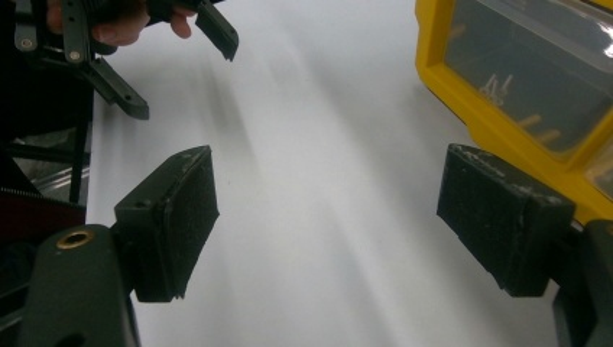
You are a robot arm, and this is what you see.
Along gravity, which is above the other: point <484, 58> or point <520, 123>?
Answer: point <484, 58>
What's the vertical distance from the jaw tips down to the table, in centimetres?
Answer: 9.6 cm
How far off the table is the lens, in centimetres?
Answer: 19.2 cm
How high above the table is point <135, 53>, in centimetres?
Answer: 0.0 cm
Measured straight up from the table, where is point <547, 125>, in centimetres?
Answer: 4.3 cm
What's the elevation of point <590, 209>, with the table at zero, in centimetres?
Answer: 2.3 cm
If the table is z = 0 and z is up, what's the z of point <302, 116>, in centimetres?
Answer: 0.0 cm
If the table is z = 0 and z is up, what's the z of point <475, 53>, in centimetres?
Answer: 5.1 cm
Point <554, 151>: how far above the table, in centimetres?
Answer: 3.1 cm
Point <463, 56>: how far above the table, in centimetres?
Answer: 4.5 cm
